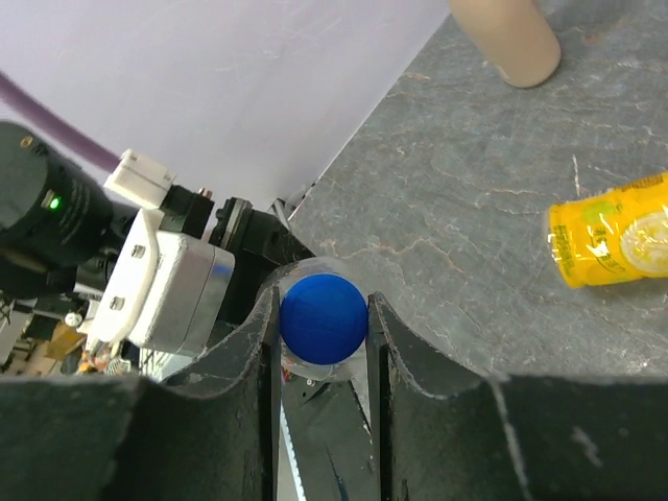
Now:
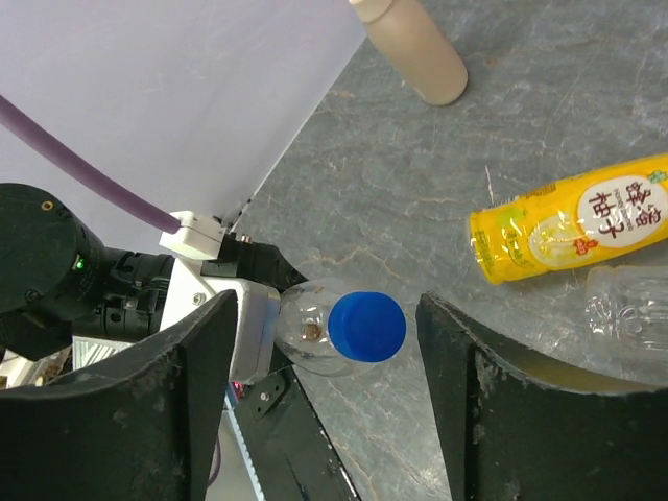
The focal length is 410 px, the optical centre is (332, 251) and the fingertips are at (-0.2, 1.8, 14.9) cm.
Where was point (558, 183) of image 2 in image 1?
[665, 175]
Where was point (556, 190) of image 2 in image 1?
[663, 182]
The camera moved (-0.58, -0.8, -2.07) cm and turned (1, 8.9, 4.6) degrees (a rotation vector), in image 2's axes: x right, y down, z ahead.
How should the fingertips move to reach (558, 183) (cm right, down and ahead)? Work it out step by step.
Match in image 1: (665, 175)
Lens distortion: small
With the camera's turn undone = (665, 175) rotated by (-1, -8.9, -4.6) degrees = (564, 168)
Disparity in y = 168 − 183 = -15 px
Pixels from centre = 168 − 251 = -83 px
Depth = (focal length × move down − pixels from centre × move ahead) ÷ disparity = (410 × (-0.8) − (-83) × (-2.07)) ÷ (-15) = (-328 − 171.81) ÷ (-15) = -499.81 ÷ (-15) = 33.3 cm
Right of the camera ≈ 18.6 cm
Down from the camera ≈ -5.6 cm
From the fingertips = (right, down, depth) − fingertips = (18.6, -5.6, 33.3) − (-0.2, 1.8, 14.9) = (18.8, -7.4, 18.4) cm
Would closing now pinch that exact spot? no
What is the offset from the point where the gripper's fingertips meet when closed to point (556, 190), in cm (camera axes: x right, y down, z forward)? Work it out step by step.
Match in image 1: (663, 182)
Lens distortion: small
With the camera's turn undone = (663, 182) rotated by (-1, -8.9, -4.6) degrees = (563, 175)
Disparity in y = 175 − 190 = -15 px
Pixels from centre = 175 − 251 = -76 px
Depth = (focal length × move down − pixels from centre × move ahead) ÷ disparity = (410 × (-0.8) − (-76) × (-2.07)) ÷ (-15) = (-328 − 157.32) ÷ (-15) = -485.32 ÷ (-15) = 32.4 cm
Right of the camera ≈ 18.0 cm
Down from the camera ≈ -4.9 cm
From the fingertips = (right, down, depth) − fingertips = (18.0, -4.9, 32.4) − (-0.2, 1.8, 14.9) = (18.2, -6.7, 17.5) cm
Would closing now pinch that exact spot? no
